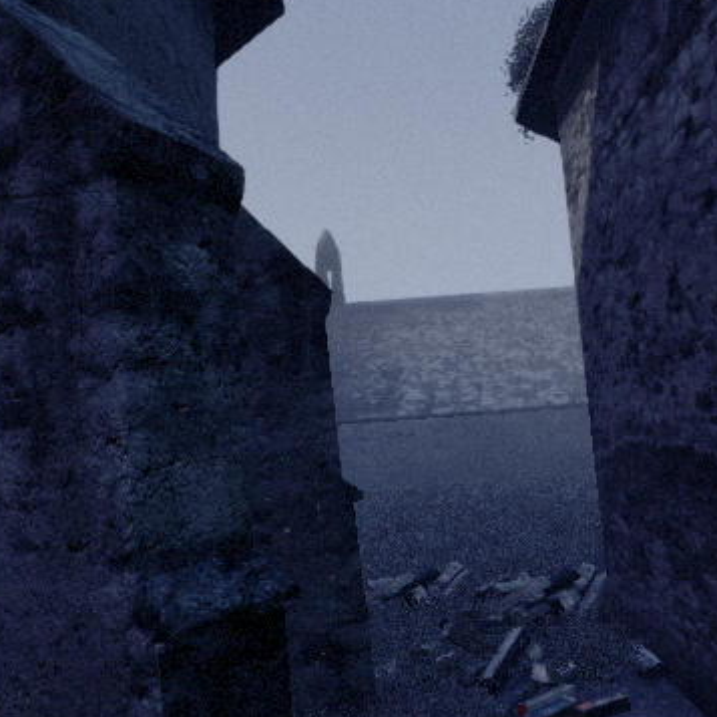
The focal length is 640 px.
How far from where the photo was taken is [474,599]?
30.0 ft

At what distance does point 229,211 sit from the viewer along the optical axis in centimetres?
302

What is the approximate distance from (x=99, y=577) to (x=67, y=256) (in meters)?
1.25

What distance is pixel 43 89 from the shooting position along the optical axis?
271 centimetres

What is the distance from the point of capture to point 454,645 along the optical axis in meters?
7.27

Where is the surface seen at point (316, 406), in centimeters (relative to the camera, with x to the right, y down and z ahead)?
(-37, 43, 589)

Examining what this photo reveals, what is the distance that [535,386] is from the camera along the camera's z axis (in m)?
28.0

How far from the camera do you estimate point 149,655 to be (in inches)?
90.2

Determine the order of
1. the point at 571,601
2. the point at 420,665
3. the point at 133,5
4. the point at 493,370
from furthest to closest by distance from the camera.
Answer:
the point at 493,370
the point at 571,601
the point at 420,665
the point at 133,5

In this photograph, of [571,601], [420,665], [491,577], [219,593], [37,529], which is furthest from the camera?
[491,577]

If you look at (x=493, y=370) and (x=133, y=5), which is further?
(x=493, y=370)

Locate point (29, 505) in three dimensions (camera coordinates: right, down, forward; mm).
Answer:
(-1309, 582, 2657)

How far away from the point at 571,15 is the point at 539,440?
72.1 ft

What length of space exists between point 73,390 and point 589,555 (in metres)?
11.1

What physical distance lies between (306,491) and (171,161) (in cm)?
371

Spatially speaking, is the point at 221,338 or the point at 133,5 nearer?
the point at 221,338

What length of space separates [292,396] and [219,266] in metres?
3.00

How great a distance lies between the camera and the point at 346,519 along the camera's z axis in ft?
19.2

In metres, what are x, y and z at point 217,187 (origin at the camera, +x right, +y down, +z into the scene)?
(-0.63, -0.77, 2.91)

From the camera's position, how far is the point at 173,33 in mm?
5249

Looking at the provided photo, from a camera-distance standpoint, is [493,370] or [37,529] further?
[493,370]

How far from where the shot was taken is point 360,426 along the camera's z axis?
27755 mm

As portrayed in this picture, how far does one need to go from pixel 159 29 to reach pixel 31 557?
4.04 meters
